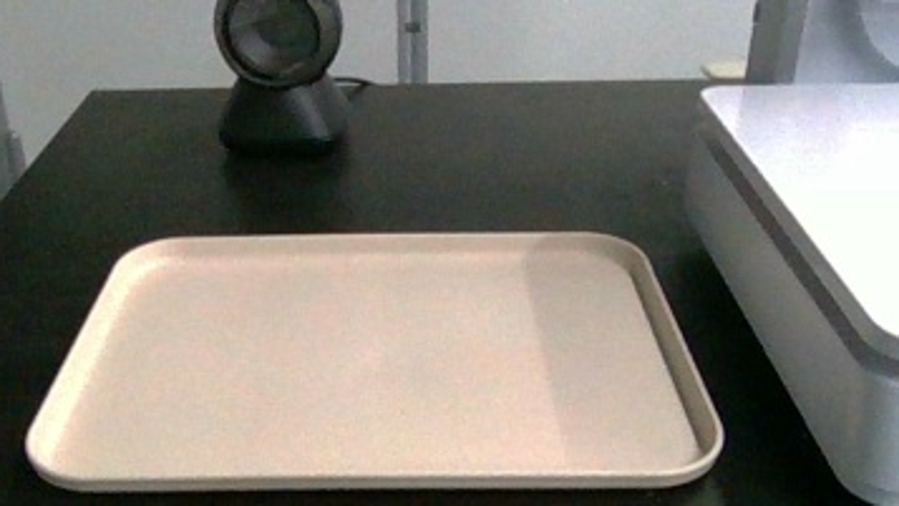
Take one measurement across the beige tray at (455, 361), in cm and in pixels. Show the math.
Physical size: about 30.1 cm
Endpoints: (63, 363), (690, 360)
Size in pixels = sqrt((690 - 63)^2 + (363 - 360)^2) = 627 px
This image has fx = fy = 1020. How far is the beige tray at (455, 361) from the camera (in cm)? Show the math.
Depth = focal length * physical size / size in pixels = 1020 * 30.1 / 627 = 49.0 cm
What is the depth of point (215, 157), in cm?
74.9
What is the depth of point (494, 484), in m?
0.420
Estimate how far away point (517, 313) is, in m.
0.541
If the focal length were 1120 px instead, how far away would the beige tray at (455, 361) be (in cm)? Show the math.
Depth = focal length * physical size / size in pixels = 1120 * 30.1 / 627 = 53.8 cm
